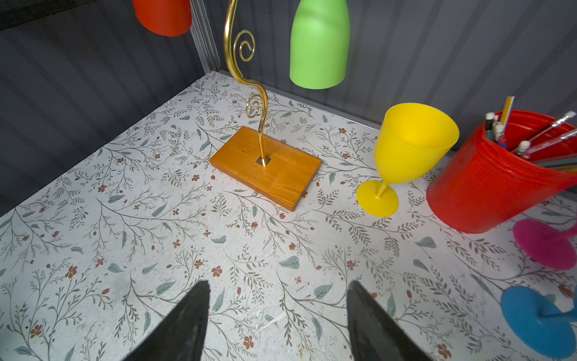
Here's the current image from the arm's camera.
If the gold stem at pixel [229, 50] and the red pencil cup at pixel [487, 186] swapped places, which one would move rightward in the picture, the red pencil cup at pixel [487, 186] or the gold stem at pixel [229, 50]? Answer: the gold stem
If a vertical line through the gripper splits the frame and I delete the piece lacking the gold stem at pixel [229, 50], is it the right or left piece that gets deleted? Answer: right
